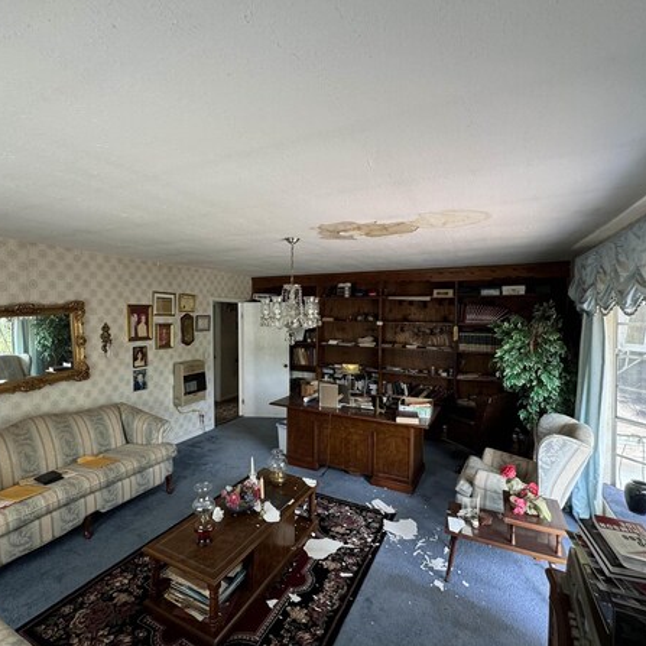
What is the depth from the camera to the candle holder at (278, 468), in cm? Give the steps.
Edge pixels: (279, 448), (276, 484)
Physical size across the view ≈ 28.7 cm
Size in pixels = √((279 - 276)² + (484 - 448)²) = 36 px
Focal length ≈ 370 px
Distance = focal length · physical size / size in pixels = 370 · 28.7 / 36 = 295.0 cm
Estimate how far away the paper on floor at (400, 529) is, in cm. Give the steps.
Edge pixels: (384, 529), (417, 528)
Physical size across the view ≈ 27.8 cm
Size in pixels = √((417 - 384)² + (529 - 528)²) = 33 px
Distance = focal length · physical size / size in pixels = 370 · 27.8 / 33 = 311.7 cm
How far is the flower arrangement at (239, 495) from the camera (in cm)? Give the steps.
Edge pixels: (219, 495), (264, 495)
Physical size across the view ≈ 30.5 cm
Size in pixels = 264 - 219 = 45 px
Distance = focal length · physical size / size in pixels = 370 · 30.5 / 45 = 250.8 cm
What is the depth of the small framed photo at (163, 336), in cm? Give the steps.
Edge pixels: (163, 322), (163, 349)
Physical size across the view ≈ 35.2 cm
Size in pixels = 349 - 322 = 27 px
Distance = focal length · physical size / size in pixels = 370 · 35.2 / 27 = 482.4 cm
